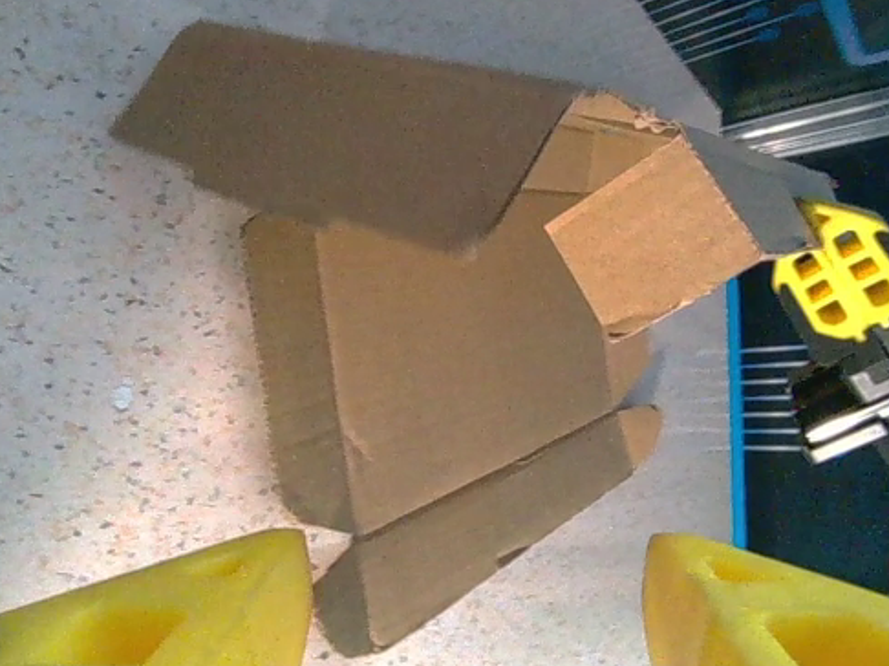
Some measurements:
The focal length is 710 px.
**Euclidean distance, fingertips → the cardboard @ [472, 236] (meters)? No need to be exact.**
Around 0.09m.

